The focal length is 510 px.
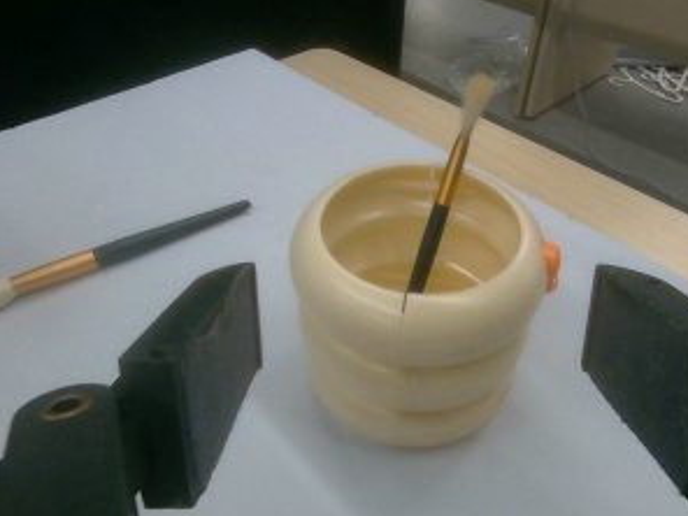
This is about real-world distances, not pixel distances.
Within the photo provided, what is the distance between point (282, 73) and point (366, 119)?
0.122m

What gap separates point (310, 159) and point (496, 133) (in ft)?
0.616

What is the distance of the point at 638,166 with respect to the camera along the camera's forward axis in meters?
1.534

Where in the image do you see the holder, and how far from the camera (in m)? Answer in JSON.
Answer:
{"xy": [412, 331], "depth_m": 0.171}

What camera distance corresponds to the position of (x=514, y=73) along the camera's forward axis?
1.928 metres

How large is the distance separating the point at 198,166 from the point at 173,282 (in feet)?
0.409

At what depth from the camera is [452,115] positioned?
49.8 centimetres

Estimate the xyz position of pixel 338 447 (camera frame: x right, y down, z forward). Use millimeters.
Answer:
(-2, 89, 237)

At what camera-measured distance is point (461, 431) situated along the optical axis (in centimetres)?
21.9

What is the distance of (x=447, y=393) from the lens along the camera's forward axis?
19.5 centimetres

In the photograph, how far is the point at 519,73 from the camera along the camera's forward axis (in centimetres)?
192.4

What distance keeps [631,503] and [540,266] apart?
11.9 centimetres

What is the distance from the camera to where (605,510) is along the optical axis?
210 millimetres

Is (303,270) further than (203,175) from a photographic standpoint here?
No

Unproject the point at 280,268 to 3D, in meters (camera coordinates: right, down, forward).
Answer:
(-0.040, 0.007, 0.323)

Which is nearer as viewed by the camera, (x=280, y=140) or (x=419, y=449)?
(x=419, y=449)

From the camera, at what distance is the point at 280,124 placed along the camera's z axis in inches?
17.59

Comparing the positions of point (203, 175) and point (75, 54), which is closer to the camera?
point (203, 175)
